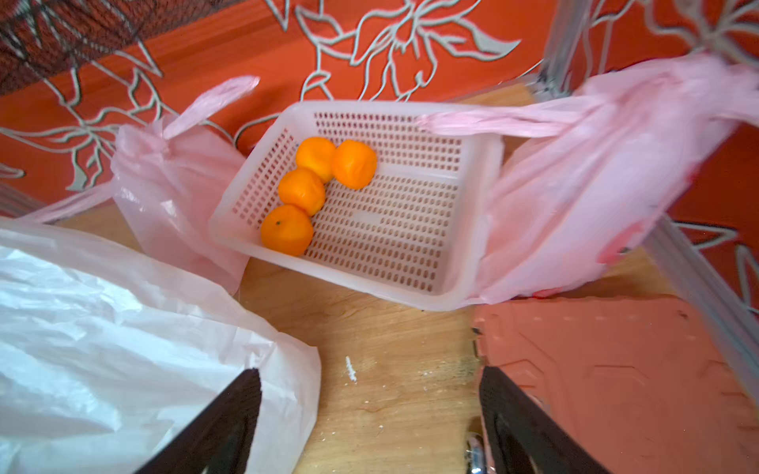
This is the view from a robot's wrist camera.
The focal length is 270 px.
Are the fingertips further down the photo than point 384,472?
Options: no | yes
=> no
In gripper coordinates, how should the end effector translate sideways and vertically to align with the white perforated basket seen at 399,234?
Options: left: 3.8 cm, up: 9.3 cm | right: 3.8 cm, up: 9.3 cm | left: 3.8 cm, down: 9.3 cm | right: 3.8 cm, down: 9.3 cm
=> right: 3.8 cm, down: 9.3 cm
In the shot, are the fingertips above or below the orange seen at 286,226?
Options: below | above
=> below
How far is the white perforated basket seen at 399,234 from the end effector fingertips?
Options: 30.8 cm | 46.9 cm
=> 30.8 cm
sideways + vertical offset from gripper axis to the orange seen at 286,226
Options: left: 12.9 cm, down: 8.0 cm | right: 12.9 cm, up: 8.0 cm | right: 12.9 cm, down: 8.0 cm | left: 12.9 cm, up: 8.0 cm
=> left: 12.9 cm, down: 8.0 cm
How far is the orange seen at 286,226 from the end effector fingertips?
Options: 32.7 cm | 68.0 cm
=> 32.7 cm
